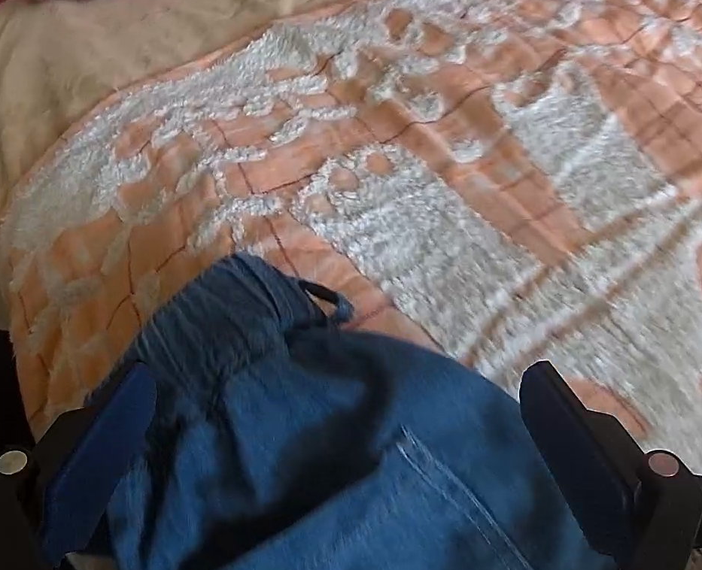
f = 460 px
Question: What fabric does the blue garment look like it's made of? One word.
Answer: Denim

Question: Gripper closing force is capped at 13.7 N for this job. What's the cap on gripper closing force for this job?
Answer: 13.7 N

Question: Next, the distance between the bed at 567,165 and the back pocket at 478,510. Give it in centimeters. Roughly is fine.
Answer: 17

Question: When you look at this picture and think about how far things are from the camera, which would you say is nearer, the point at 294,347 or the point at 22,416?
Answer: point at 294,347

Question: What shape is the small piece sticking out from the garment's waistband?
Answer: It's a small loop.

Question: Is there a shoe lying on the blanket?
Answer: No, there's no shoe on the blanket.

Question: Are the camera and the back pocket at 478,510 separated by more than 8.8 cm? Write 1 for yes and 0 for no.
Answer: 1

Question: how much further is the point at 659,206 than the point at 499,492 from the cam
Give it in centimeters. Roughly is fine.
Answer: 7

